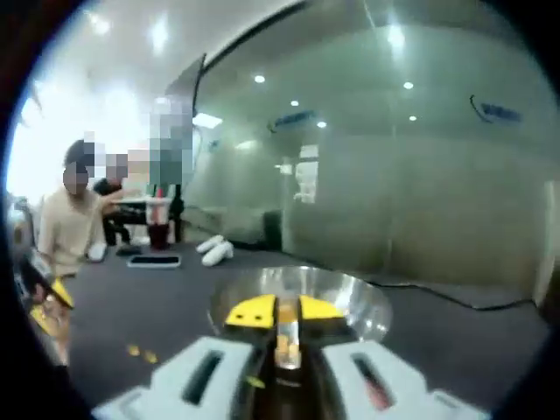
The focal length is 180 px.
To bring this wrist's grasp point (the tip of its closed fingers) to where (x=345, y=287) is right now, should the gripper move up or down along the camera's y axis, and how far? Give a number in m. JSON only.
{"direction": "down", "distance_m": 0.048}

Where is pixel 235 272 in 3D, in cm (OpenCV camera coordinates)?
(-13.5, 15.7, 45.0)

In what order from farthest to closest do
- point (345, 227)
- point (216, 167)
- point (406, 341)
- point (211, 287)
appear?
point (216, 167) > point (345, 227) > point (211, 287) > point (406, 341)

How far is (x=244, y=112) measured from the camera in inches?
34.00

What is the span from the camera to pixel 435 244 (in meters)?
0.373

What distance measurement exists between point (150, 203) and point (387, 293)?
2.435 feet

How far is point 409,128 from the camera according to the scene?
40.3cm

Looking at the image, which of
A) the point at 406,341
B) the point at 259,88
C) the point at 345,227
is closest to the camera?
the point at 406,341

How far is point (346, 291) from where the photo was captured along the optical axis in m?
0.223

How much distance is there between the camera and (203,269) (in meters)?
0.439

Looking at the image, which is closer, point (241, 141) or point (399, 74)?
point (399, 74)

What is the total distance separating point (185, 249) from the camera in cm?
58.3

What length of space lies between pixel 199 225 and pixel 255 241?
60.3 centimetres

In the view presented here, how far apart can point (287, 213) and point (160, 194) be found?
1.600ft

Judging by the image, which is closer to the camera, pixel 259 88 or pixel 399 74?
pixel 399 74

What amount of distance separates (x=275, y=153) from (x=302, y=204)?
0.816 feet

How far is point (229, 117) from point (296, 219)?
0.742m

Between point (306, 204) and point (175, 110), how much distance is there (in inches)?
27.83

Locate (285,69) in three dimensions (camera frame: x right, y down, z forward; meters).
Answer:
(-0.009, -0.677, 0.682)

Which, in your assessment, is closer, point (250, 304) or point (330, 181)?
point (250, 304)

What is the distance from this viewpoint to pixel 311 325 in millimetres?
78

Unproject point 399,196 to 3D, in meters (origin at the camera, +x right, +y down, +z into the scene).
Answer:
(0.311, -0.044, 0.444)

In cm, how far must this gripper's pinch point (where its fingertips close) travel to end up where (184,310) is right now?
25.4

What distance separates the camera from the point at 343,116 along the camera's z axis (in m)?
0.539

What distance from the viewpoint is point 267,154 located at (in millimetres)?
765

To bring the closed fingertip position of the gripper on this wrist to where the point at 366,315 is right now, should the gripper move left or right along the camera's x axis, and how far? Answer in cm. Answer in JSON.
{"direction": "right", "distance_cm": 7.9}

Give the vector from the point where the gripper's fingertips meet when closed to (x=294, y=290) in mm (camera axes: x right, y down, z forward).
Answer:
(-2, 54, 115)
